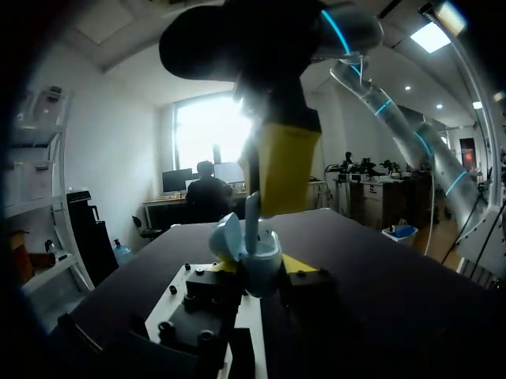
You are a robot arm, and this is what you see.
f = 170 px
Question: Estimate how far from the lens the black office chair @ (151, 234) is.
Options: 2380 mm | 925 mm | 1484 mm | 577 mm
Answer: 1484 mm

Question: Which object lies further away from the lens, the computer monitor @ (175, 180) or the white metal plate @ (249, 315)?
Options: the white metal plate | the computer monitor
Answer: the computer monitor

